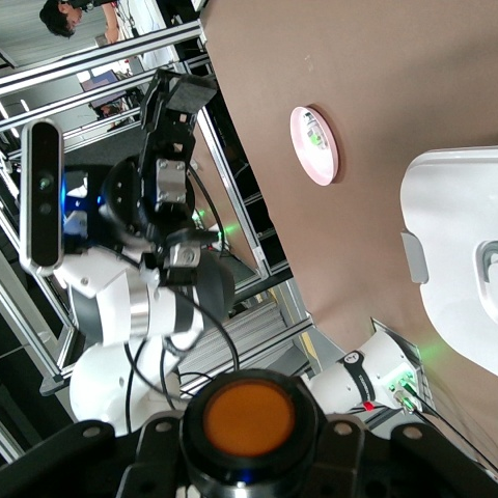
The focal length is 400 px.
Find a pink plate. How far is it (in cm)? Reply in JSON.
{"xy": [312, 139], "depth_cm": 89.1}
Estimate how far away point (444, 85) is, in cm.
51.4
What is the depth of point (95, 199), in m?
0.339
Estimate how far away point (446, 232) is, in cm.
39.0
